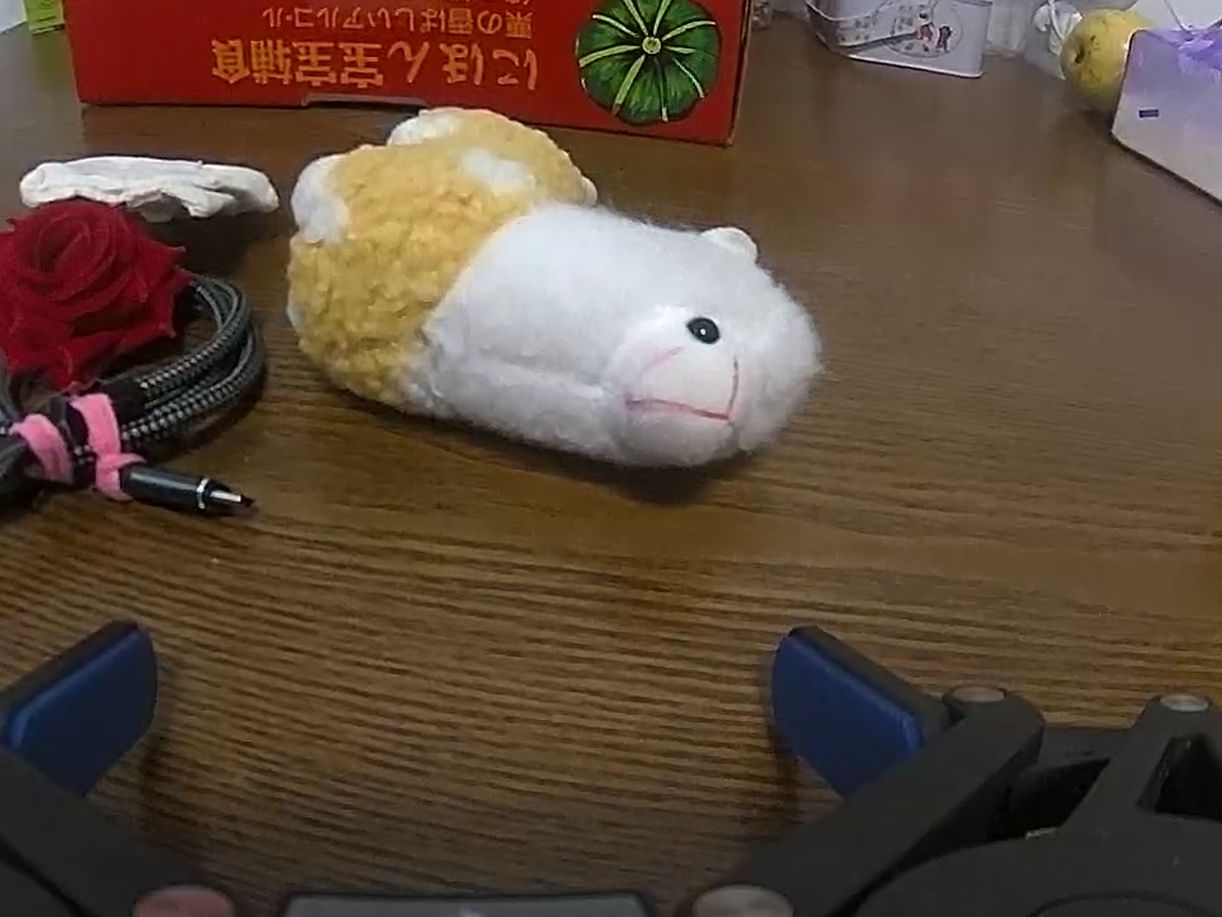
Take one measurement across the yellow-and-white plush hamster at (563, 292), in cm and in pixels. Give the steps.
Real size ≈ 11.8 cm
Edge pixels: (293, 219), (821, 362)
Apparent size = √((821 - 293)² + (362 - 219)²) = 547 px
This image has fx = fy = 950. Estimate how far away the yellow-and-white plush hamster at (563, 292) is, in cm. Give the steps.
Depth = focal length × real size / apparent size = 950 × 11.8 / 547 = 20.5 cm
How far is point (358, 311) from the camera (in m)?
0.20
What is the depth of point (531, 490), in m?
0.20
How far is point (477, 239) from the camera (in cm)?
19.4
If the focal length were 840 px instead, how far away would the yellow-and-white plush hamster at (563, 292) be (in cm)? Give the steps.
Depth = focal length × real size / apparent size = 840 × 11.8 / 547 = 18.1 cm
